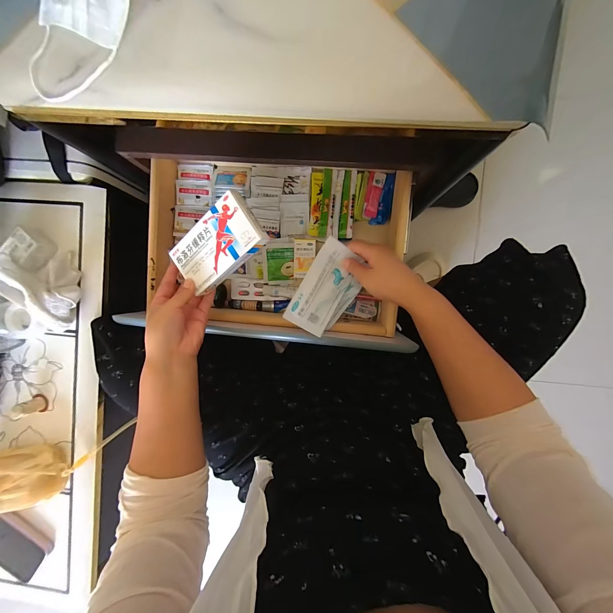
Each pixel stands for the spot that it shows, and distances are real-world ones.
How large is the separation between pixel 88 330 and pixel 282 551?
410mm

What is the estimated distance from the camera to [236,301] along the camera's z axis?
487 mm

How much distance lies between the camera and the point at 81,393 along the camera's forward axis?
0.421 metres

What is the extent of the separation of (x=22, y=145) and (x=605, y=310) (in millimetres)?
1266

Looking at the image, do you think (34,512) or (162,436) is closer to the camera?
(162,436)

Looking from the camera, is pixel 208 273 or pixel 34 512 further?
pixel 34 512

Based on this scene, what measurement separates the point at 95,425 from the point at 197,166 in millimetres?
471

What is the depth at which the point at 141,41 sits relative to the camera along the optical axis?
243 mm

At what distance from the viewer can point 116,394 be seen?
0.399 metres

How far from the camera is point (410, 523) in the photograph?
0.242 m

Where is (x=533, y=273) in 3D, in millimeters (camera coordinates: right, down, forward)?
(298, -44, 344)

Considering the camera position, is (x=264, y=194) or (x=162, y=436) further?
(x=264, y=194)

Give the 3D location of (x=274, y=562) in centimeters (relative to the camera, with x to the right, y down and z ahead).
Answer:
(-2.6, 21.4, 21.9)

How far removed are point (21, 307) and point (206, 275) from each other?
0.290 m

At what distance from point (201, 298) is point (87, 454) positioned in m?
0.324

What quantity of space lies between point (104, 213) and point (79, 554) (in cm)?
56.3

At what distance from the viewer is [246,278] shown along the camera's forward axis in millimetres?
485

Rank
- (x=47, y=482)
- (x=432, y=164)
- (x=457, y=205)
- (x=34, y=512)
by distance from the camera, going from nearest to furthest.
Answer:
(x=432, y=164), (x=47, y=482), (x=34, y=512), (x=457, y=205)

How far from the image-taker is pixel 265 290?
1.554ft

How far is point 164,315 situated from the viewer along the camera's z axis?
31.6 centimetres

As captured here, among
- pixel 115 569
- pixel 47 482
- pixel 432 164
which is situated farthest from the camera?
pixel 47 482

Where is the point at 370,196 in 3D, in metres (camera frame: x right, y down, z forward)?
(0.110, -0.188, 0.447)

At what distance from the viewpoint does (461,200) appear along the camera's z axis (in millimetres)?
739
